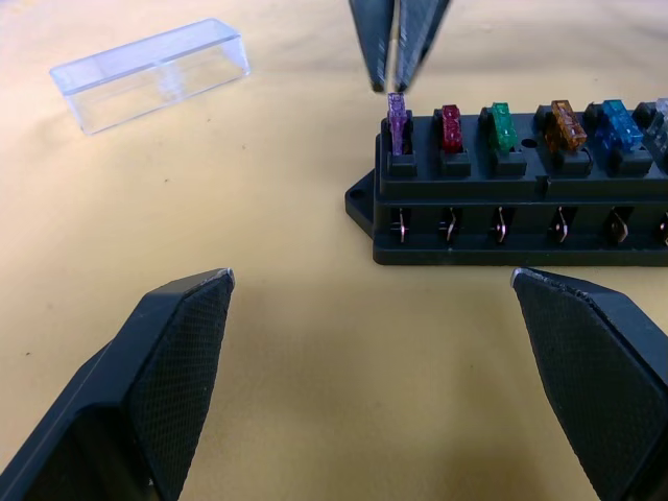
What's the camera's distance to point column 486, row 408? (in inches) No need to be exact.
4 inches

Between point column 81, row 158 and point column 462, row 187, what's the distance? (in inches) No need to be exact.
7 inches

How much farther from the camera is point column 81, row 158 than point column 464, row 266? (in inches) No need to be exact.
2 inches

